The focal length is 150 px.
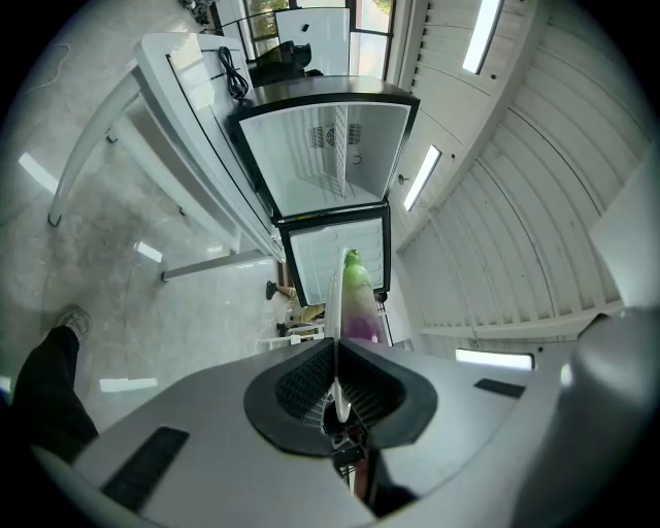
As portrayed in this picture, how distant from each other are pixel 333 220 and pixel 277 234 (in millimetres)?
253

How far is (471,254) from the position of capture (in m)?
1.725

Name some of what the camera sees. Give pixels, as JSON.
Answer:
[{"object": "eggplant", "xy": [357, 301]}]

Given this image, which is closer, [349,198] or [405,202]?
[349,198]

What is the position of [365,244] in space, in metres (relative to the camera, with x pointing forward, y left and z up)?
(0.671, -0.144, 0.074)

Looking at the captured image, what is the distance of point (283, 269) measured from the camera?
10.047 ft

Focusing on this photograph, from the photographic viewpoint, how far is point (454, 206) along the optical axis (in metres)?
1.882

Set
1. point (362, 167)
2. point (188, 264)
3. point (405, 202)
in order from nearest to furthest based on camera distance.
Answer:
1. point (362, 167)
2. point (188, 264)
3. point (405, 202)

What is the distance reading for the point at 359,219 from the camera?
61.0 centimetres

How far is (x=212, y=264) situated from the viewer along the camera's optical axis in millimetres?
657

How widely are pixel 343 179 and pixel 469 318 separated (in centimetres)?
263.8

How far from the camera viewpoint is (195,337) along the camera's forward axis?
0.803 m

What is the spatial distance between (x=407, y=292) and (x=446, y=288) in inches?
43.55

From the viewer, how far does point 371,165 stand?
0.581m

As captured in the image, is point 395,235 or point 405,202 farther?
point 395,235

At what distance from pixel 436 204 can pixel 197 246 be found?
3056 mm

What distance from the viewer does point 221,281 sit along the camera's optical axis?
1.243 metres

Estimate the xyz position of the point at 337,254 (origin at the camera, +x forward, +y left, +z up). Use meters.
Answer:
(0.674, -0.022, 0.033)
